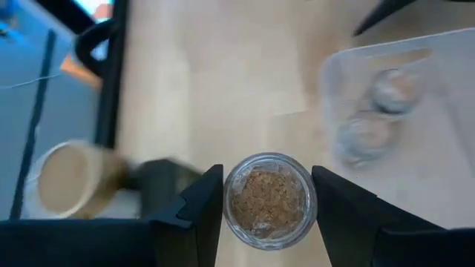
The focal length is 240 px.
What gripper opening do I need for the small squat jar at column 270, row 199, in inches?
Approx. 1.3 in
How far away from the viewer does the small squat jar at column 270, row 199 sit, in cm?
Approx. 8.7 cm
